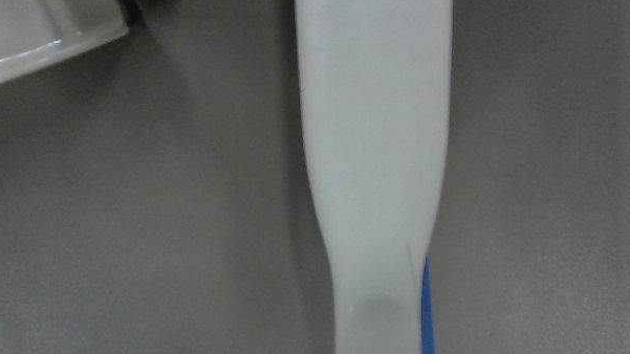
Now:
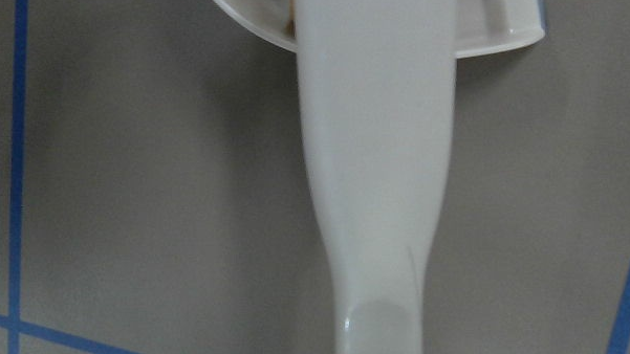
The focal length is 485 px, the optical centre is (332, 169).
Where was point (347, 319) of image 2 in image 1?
moved
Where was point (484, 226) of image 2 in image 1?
[211, 171]
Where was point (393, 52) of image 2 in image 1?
moved
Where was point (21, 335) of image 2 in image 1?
out of view
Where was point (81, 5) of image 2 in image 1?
out of view
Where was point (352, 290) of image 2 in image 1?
moved
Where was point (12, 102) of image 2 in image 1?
out of view
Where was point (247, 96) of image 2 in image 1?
out of view
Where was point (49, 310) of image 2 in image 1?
out of view
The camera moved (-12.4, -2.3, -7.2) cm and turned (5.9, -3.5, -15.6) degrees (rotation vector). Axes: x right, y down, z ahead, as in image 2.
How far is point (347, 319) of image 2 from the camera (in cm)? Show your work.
Same point in image 1: it moved, so can't triangulate
Depth by eye ≈ 11.8 cm
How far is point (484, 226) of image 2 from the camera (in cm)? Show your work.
Same point in image 1: (211, 171)
Lens distortion: small
Without the rotation = (211, 171) rotated by (-5.9, 3.5, 15.6) degrees = (239, 192)
Parallax in x = 239 − 484 = -245 px
Pixels from centre = 239 − 332 = -93 px
Depth = (focal length × move right − pixels from centre × move ahead) / parallax = (485 × (-12.4) − (-93) × (-7.2)) / (-245) = (-6014 − 669.6) / (-245) = -6683.6 / (-245) = 27.3 cm
